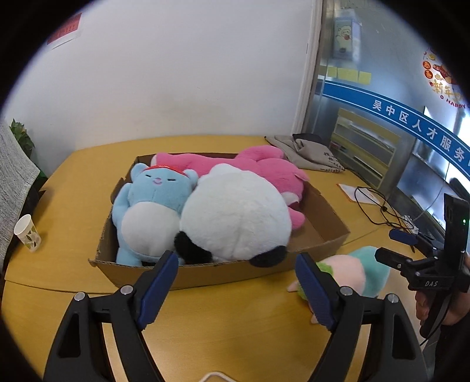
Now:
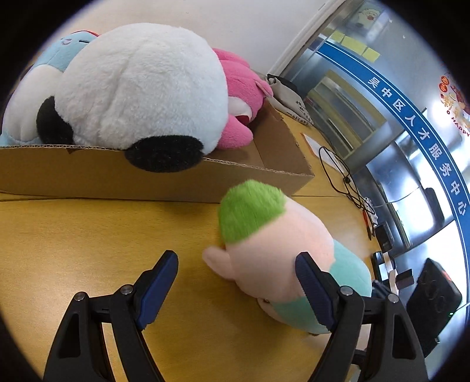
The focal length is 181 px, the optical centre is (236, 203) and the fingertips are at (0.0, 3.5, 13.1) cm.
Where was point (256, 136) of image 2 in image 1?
[306, 210]
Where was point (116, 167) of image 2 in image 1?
[239, 267]
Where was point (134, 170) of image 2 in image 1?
[252, 267]
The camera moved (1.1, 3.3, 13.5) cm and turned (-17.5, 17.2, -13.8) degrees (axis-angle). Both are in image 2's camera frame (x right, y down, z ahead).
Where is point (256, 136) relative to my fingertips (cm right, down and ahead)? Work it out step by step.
In image 1: (306, 210)
Lens distortion: too large to triangulate
Depth ~ 33.2 cm
Right of the camera ~ 4.0 cm
Down from the camera ~ -13.0 cm
From the fingertips = (right, down, depth) - fingertips = (4.0, -13.0, 33.2) - (0.0, 3.5, 13.1) = (4.0, -16.5, 20.1) cm
Would closing now pinch that exact spot? no
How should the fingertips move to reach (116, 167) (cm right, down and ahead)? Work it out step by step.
In image 1: (239, 267)
Lens distortion: too large to triangulate
Depth ~ 12.0 cm
Right of the camera ~ -9.6 cm
Down from the camera ~ -2.9 cm
From the fingertips = (right, down, depth) - fingertips = (-9.6, -2.9, 12.0) - (0.0, 3.5, 13.1) = (-9.6, -6.4, -1.1) cm
Would closing now pinch that exact spot? no
